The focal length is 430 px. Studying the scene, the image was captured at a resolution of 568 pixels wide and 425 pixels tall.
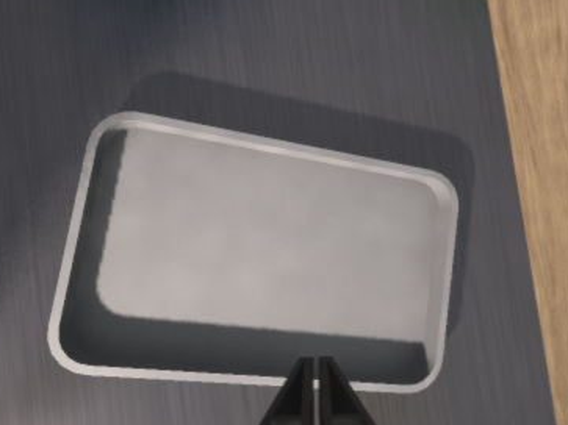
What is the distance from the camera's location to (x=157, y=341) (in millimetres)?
247

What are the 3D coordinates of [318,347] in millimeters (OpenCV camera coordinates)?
(22, 80, 261)

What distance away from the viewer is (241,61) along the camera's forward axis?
0.263 metres

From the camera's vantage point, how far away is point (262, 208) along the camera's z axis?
25.8cm

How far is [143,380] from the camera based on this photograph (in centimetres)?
24.8

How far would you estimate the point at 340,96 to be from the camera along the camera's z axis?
272mm

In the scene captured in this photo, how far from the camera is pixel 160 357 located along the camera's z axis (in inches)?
9.70

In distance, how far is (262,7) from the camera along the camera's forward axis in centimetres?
26.6

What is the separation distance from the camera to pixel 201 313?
0.251 m
